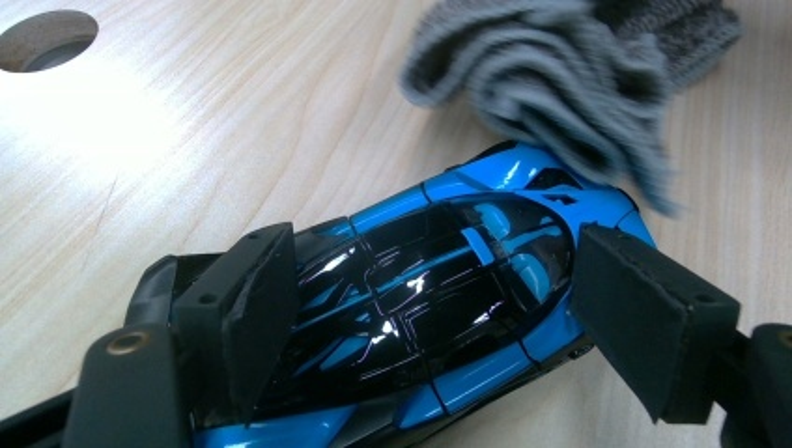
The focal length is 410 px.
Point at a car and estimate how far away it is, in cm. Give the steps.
Pixel: (436, 323)
Endpoints: (366, 210), (457, 417)
Size in the image = √((457 - 366)² + (417 - 210)²) = 226 px
Real size ≈ 5.3 cm
Distance from the camera = focal length × real size / size in the image = 410 × 5.3 / 226 = 9.6 cm
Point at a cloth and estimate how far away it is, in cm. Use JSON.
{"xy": [563, 73], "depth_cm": 11.1}
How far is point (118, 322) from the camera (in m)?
0.132
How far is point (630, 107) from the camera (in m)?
0.115
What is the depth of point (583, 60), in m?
0.112
